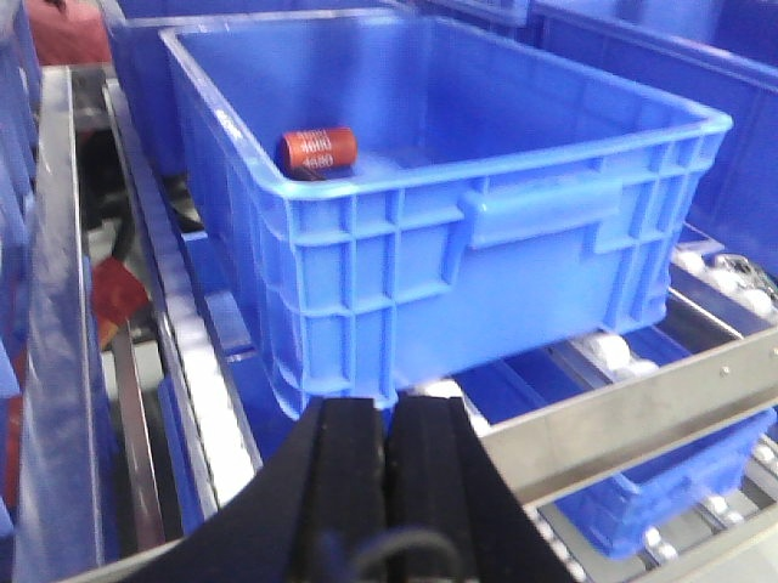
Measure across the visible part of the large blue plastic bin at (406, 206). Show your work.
Actual size: about 41.3 cm
Opposite edges: (205, 223), (696, 183)
Apparent size = sqrt((696 - 205)^2 + (223 - 183)^2) = 493 px
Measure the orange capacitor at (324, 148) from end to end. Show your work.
Actual size: about 8.6 cm
Opposite edges: (282, 152), (356, 145)
Apparent size = sqrt((356 - 282)^2 + (152 - 145)^2) = 74 px
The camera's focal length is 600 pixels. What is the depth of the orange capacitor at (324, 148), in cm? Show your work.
Distance = focal length * actual size / apparent size = 600 * 8.6 / 74 = 69.7 cm
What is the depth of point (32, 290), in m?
0.458
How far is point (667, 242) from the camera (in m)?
0.445
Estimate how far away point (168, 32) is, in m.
0.600
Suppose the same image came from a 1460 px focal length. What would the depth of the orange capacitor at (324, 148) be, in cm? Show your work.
Distance = focal length * actual size / apparent size = 1460 * 8.6 / 74 = 169.7 cm
